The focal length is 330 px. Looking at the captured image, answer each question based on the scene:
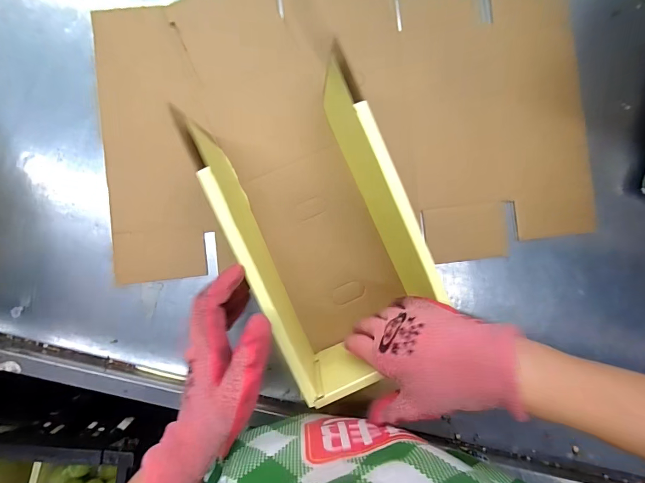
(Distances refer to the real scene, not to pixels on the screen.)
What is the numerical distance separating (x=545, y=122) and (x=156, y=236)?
0.468 metres

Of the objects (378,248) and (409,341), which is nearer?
(409,341)

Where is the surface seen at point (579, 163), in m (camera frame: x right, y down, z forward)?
(0.300, -0.091, 0.386)

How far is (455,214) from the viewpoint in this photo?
39.8 centimetres

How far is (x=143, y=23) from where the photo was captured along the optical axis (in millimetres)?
379

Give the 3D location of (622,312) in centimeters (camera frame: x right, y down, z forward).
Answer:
(37.2, 8.8, 41.1)

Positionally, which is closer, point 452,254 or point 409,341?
point 409,341

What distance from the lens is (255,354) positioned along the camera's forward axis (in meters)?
0.229

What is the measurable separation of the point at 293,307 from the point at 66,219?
281mm

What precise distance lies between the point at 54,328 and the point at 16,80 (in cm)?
29.0

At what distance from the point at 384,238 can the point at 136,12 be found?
1.262ft

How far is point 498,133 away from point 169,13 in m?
0.404

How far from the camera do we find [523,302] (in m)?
0.407

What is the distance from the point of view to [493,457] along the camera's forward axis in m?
0.390

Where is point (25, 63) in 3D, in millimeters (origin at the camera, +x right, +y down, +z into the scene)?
(-344, -207, 385)

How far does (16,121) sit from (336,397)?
0.467 metres

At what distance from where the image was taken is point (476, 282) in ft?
1.326

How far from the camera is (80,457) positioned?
1.189ft

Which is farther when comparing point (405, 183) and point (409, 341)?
point (405, 183)

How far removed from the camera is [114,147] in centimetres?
38.1

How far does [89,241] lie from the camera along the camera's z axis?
0.381 m
